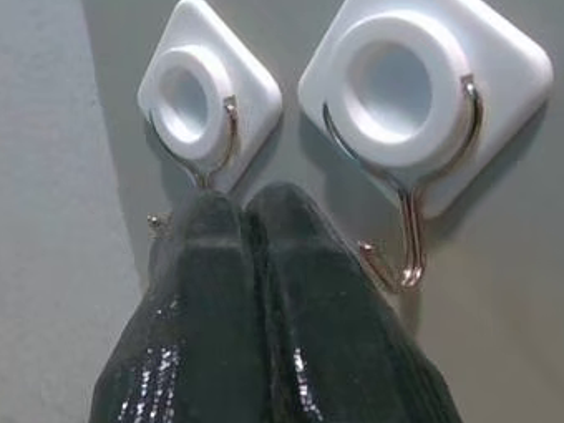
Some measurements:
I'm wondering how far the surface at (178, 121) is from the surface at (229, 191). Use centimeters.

Roughly 2.3 centimeters in a straight line.

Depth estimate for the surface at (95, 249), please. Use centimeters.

Its depth is about 23.6 centimeters.

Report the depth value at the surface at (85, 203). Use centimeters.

Roughly 23.2 centimeters.

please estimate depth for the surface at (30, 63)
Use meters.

0.233 meters from the camera.

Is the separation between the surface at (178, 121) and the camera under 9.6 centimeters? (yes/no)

no

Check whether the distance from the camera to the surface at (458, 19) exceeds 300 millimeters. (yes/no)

no

